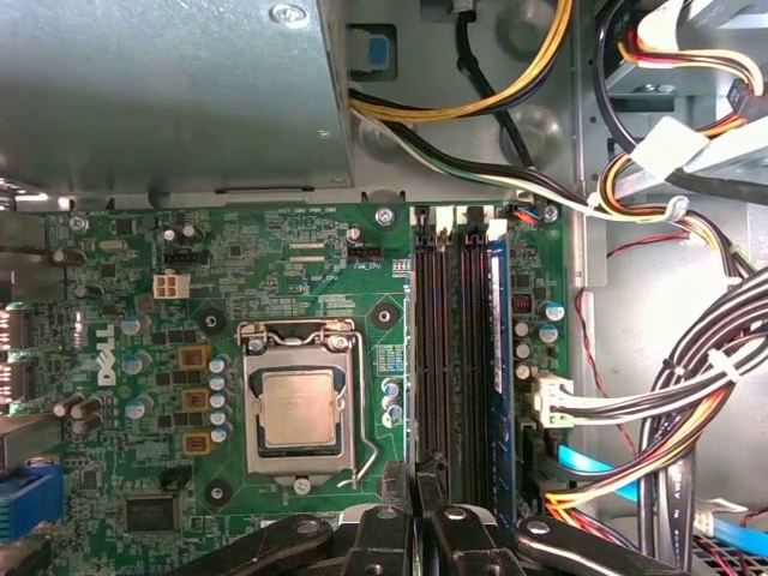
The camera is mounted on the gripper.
Starting from the centre of the picture, which direction leads toward the motherboard located at column 228, row 369, right or left?
Answer: left
Suppose a camera move to centre the motherboard located at column 228, row 369 is too large. Which side of centre will the motherboard located at column 228, row 369 end up on, left or right?
Answer: right
